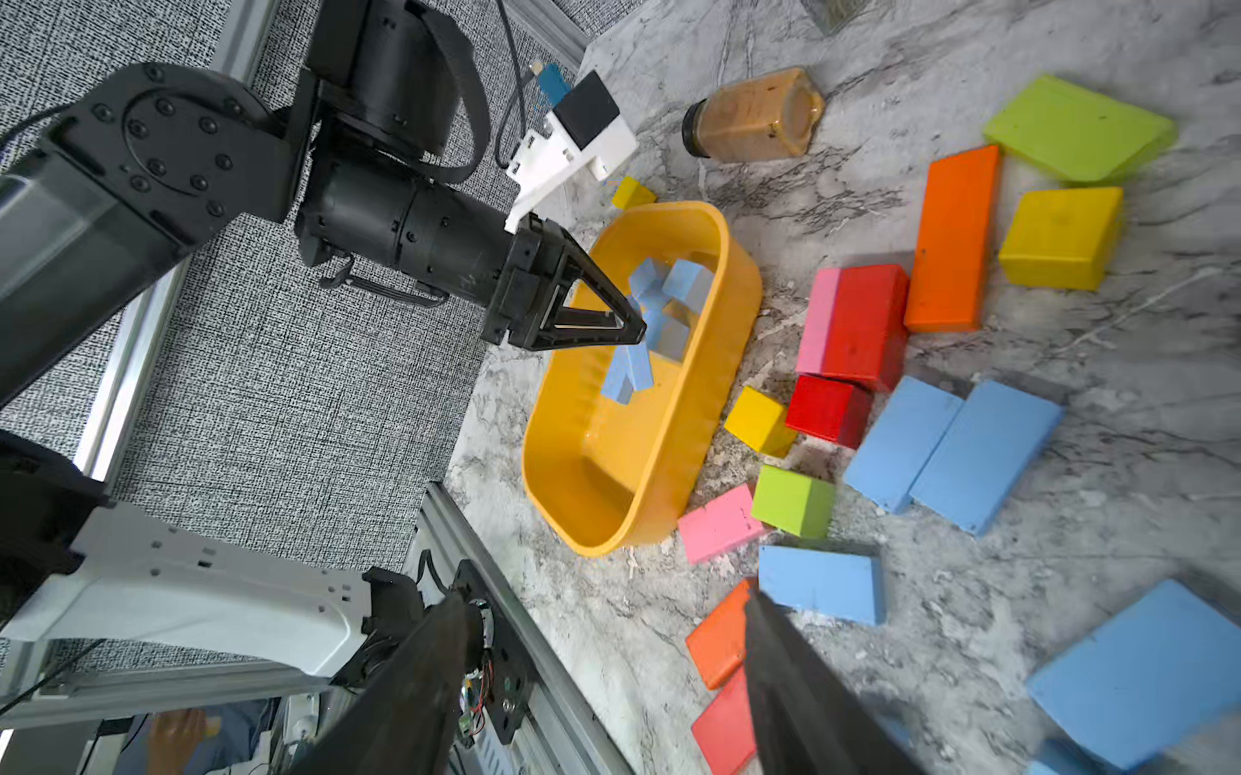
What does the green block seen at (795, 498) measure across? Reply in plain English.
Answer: Edge to edge, the green block seen at (795, 498) spans 1.2 inches.
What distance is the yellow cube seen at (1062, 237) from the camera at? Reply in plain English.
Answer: The scene depth at the yellow cube seen at (1062, 237) is 7.1 inches.
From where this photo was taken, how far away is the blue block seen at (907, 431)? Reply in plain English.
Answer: The distance from the camera to the blue block seen at (907, 431) comes out to 8.6 inches.
